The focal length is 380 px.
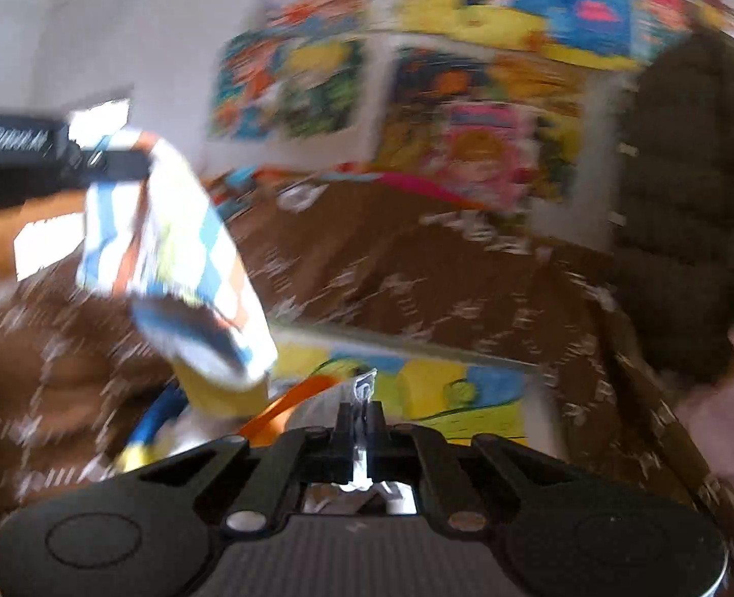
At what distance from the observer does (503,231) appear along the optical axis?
56.5 centimetres

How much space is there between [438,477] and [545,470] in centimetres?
2.6

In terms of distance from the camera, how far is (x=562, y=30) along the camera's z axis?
2.286 ft

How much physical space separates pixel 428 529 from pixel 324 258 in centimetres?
45.8

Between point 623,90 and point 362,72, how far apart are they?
2.138 feet

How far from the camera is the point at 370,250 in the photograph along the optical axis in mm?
496

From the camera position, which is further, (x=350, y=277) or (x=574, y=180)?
(x=574, y=180)

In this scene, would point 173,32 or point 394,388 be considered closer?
point 394,388

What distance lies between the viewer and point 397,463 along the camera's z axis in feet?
0.279

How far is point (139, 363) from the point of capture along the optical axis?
1.080 ft

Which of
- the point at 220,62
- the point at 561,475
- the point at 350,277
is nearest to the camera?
the point at 561,475

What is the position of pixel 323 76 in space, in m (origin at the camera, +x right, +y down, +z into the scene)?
(-0.115, -0.617, 0.913)

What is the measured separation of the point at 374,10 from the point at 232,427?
41.87 inches

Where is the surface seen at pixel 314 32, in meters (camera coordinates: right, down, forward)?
(-0.143, -0.766, 0.878)

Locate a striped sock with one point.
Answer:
(176,251)

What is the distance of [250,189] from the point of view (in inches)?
32.93

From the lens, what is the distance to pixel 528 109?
0.795 m

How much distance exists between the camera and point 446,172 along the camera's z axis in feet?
2.926

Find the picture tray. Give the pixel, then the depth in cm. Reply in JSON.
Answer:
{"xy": [455, 389], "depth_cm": 38.3}
